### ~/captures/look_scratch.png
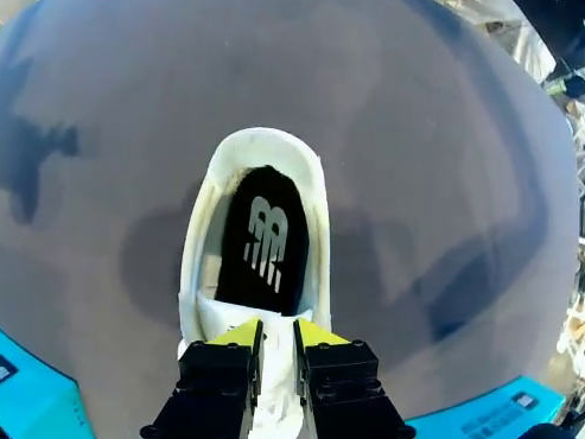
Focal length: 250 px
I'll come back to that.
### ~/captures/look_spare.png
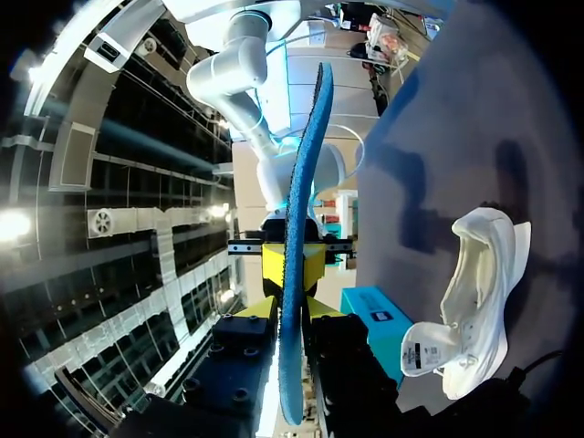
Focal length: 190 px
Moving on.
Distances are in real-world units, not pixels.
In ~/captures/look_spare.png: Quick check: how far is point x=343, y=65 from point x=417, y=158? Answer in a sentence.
The distance is about 255.0 centimetres.
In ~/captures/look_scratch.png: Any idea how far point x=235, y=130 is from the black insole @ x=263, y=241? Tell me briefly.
About 10.3 centimetres.
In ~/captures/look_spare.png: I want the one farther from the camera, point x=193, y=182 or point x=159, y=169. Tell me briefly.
Point x=193, y=182, by depth.
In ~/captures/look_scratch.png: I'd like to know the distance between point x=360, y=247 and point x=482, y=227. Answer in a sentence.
My estimate is 17.4 centimetres.
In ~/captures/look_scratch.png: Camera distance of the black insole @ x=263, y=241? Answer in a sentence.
I'd estimate 16.3 centimetres.
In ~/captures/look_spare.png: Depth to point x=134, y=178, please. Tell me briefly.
About 335.2 centimetres.
